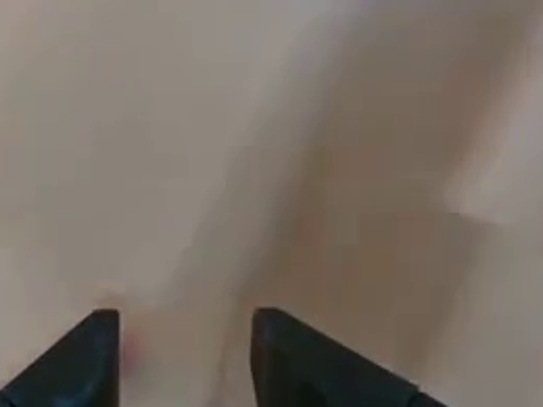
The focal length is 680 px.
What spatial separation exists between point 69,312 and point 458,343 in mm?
85

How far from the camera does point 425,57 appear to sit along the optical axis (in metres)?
0.151

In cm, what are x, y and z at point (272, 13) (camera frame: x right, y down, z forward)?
(-0.1, -4.0, 14.7)

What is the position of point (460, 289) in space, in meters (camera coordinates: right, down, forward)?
(0.039, 0.019, 0.155)

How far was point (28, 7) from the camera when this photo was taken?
5.54 inches

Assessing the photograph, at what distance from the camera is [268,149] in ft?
0.488

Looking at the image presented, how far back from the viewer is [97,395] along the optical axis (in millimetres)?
73

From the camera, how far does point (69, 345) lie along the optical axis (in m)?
0.086

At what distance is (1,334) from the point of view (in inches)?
5.73

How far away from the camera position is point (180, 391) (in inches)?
5.94

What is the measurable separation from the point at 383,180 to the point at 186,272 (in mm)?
46

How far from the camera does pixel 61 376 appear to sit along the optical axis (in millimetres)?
76

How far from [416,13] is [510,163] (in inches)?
1.46

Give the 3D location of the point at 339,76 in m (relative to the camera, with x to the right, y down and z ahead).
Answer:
(0.013, -0.027, 0.149)

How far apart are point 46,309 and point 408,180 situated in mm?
84

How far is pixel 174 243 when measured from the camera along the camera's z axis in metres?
0.148

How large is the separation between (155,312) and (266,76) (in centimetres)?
5.7

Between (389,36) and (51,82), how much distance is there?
0.072 meters
